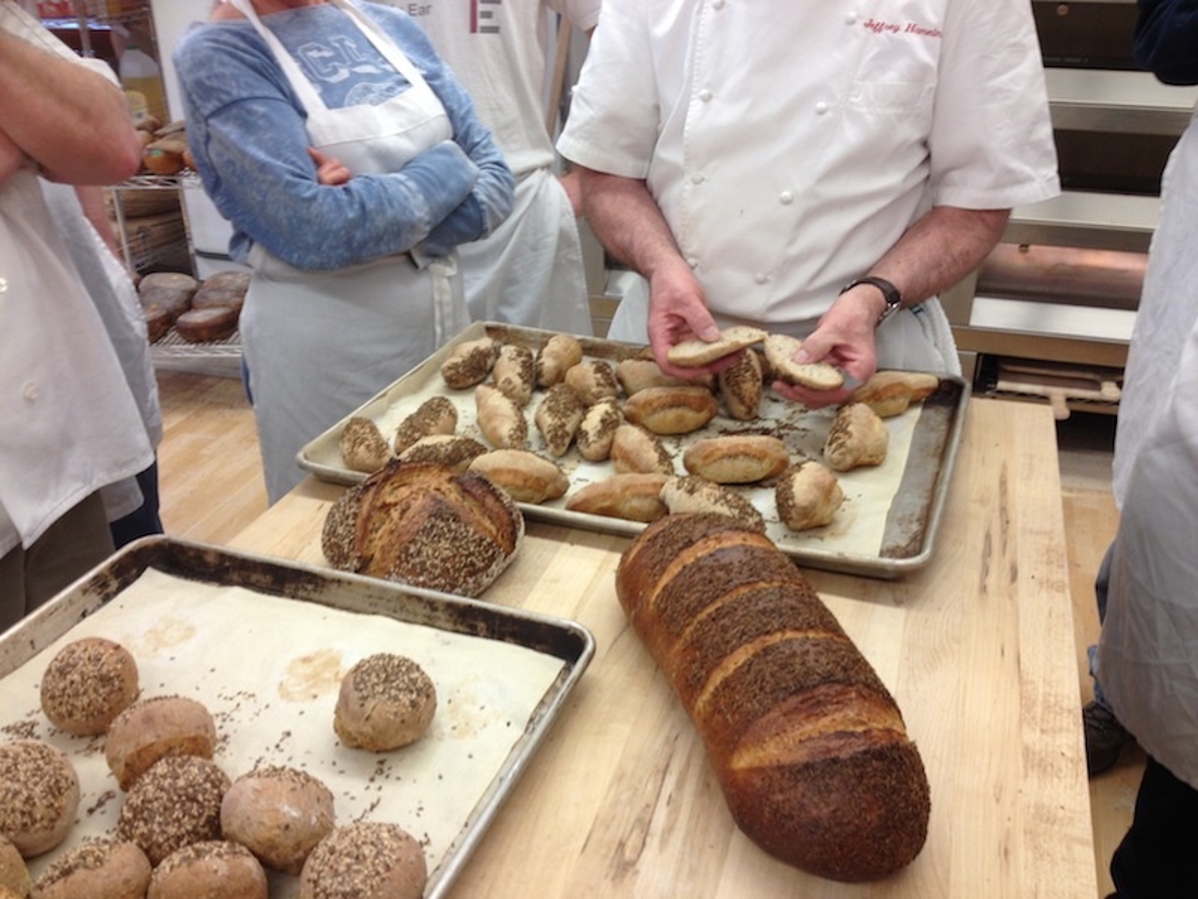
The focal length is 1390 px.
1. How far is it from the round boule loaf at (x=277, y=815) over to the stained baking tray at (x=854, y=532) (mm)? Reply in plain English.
I'd say 605 millimeters.
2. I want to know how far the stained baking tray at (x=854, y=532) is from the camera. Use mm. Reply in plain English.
1315 millimeters or so.
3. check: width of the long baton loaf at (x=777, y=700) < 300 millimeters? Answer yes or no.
Yes.
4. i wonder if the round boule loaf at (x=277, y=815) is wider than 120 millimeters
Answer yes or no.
No.
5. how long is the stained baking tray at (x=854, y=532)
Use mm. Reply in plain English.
around 628 millimeters
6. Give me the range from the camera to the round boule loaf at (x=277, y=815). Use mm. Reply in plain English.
Depth: 977 millimeters.
